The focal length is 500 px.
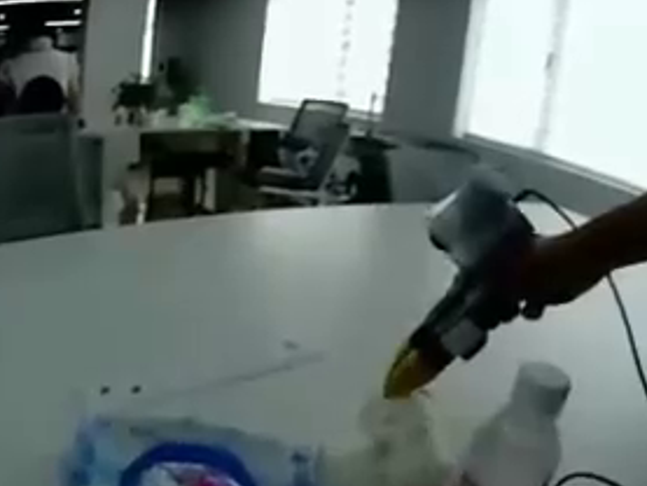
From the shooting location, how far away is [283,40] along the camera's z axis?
13.382 feet

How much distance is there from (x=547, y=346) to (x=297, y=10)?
13.011 feet

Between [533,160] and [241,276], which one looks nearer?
[241,276]

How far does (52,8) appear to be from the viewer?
4589 millimetres

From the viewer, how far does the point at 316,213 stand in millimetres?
1025

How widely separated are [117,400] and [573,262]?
42.8 centimetres

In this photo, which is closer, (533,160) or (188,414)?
(188,414)

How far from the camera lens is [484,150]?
252.1cm

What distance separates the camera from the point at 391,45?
3.04m

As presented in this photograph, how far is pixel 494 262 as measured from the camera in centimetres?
35.9

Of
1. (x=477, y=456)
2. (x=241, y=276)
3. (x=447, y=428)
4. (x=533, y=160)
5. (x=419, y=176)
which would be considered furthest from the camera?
(x=533, y=160)

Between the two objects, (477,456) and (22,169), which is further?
(22,169)

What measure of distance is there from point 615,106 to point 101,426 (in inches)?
90.60

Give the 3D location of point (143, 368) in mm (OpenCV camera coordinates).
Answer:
(-194, 128, 493)

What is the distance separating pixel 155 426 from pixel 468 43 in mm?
2656

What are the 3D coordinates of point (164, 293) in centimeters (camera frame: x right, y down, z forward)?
(-22.0, 6.5, 66.0)

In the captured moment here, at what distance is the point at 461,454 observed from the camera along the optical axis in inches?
15.49

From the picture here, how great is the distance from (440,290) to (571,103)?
1.90 meters

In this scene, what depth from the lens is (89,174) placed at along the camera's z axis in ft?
3.47

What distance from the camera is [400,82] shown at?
9.824ft

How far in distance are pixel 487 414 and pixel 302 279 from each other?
353 millimetres

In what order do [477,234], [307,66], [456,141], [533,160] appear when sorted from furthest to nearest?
1. [307,66]
2. [456,141]
3. [533,160]
4. [477,234]

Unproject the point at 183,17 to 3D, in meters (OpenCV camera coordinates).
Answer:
(-1.656, -2.690, 5.271)
